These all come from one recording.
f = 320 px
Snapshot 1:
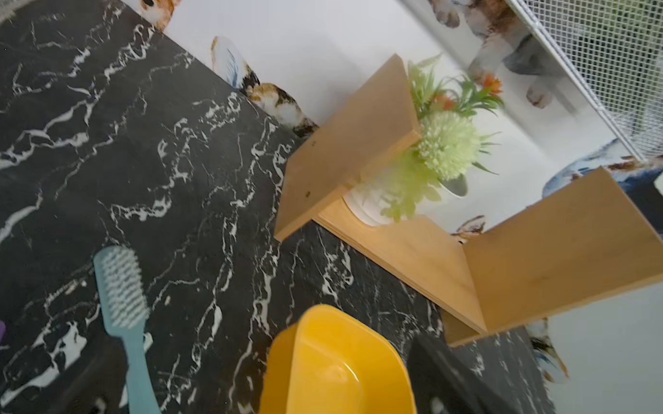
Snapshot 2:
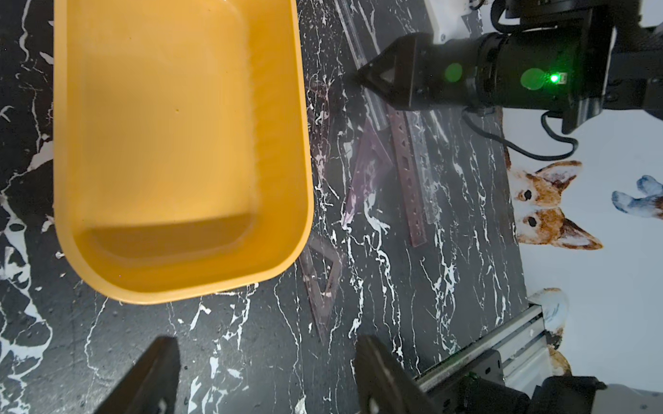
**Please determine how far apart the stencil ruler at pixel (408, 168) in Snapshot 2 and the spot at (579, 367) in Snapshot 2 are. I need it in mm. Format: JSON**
{"result_mm": 498}

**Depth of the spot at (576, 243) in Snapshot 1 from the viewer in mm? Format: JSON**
{"result_mm": 506}

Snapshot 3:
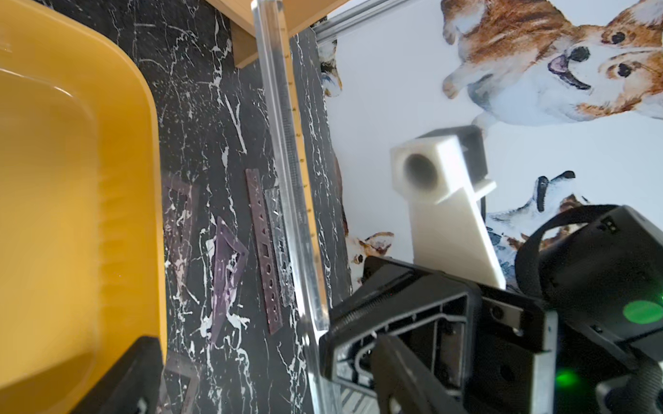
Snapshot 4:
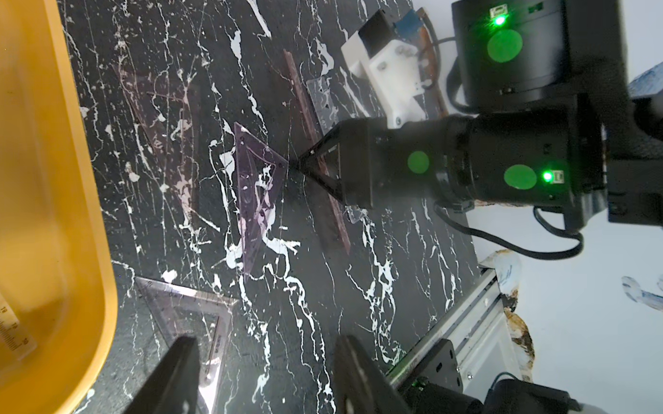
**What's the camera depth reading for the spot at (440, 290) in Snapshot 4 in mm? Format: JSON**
{"result_mm": 502}

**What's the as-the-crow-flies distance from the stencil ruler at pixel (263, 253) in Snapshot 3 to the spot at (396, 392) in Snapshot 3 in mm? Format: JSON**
{"result_mm": 365}

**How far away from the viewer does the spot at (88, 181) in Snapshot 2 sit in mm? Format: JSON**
{"result_mm": 188}

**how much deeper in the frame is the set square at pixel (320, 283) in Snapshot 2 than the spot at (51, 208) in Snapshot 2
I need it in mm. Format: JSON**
{"result_mm": 155}

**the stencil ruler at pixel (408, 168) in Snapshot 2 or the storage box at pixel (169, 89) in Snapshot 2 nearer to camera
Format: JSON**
{"result": "storage box"}

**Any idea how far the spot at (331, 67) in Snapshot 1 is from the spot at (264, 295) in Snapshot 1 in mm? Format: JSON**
{"result_mm": 348}

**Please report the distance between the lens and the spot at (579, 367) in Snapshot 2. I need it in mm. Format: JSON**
{"result_mm": 681}

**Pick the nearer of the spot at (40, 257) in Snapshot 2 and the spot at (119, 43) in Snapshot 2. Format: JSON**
{"result": "spot at (40, 257) in Snapshot 2"}

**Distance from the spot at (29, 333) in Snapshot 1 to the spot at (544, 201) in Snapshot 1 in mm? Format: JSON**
{"result_mm": 651}

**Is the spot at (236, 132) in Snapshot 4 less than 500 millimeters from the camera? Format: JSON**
{"result": true}

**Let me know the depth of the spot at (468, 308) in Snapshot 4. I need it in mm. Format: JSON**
{"result_mm": 547}

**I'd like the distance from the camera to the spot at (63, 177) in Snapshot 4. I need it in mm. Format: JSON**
{"result_mm": 155}

